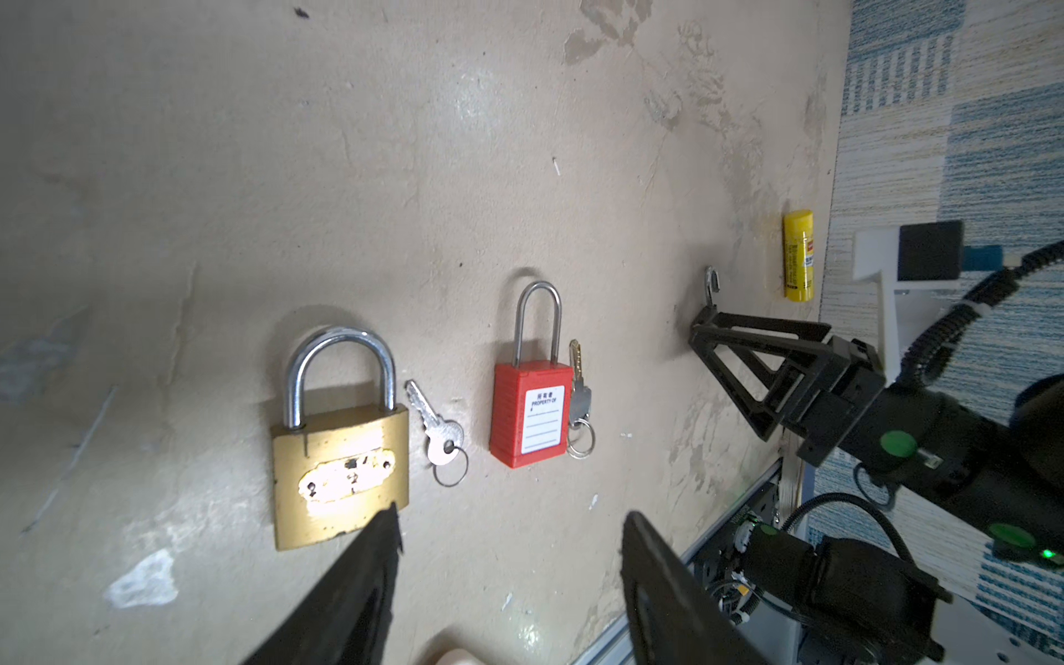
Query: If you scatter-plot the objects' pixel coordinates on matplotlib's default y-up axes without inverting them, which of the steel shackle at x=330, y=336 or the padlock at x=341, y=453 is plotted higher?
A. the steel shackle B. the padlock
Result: B
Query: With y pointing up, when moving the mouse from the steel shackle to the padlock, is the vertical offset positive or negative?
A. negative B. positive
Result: A
